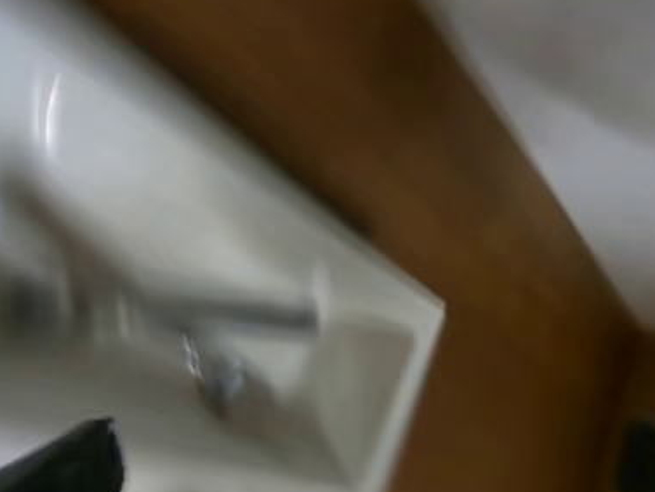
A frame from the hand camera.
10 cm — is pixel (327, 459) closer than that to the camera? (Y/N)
N.

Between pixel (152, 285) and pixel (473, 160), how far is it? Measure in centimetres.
26.9

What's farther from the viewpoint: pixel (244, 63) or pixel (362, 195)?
pixel (362, 195)

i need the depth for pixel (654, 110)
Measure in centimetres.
37.8

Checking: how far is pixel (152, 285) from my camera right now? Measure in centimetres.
25.0

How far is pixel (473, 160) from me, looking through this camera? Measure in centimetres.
42.4

